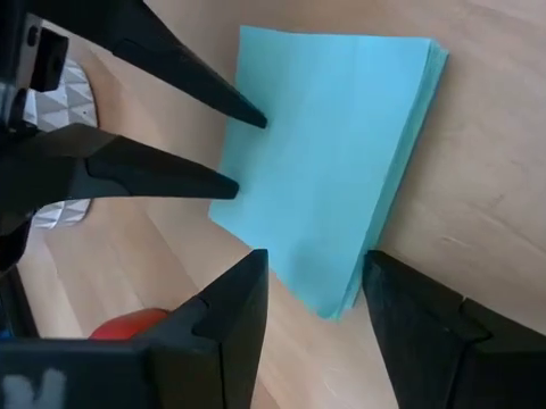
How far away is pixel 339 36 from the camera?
4.21 inches

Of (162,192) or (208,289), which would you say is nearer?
(208,289)

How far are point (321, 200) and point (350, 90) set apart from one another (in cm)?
3.3

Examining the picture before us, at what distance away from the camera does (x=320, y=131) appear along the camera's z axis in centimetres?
11.5

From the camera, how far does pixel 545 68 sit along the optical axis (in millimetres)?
73

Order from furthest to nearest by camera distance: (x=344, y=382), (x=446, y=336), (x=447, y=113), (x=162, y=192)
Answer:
(x=162, y=192) → (x=344, y=382) → (x=447, y=113) → (x=446, y=336)

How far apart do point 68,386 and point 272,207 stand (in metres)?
0.098

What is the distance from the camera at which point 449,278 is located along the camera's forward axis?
0.088 meters

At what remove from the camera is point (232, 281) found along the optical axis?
0.085 metres

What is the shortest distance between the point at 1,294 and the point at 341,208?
40.9 cm

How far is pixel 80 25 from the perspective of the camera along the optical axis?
107 mm

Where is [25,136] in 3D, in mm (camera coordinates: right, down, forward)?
(-79, -22, 118)

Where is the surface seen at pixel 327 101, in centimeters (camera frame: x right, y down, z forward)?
(1.7, -3.1, 11.3)

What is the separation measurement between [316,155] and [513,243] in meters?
0.059

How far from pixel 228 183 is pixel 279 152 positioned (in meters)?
0.025

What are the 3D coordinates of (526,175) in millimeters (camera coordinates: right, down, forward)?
(53, -6, 76)

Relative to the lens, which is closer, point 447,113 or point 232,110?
point 447,113

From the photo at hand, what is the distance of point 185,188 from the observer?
134 mm

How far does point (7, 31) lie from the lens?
104 mm

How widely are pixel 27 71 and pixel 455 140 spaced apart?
0.410 ft

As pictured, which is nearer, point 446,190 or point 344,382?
point 446,190

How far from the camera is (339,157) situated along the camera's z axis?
0.109 m

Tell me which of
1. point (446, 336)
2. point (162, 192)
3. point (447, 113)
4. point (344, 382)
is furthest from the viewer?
point (162, 192)
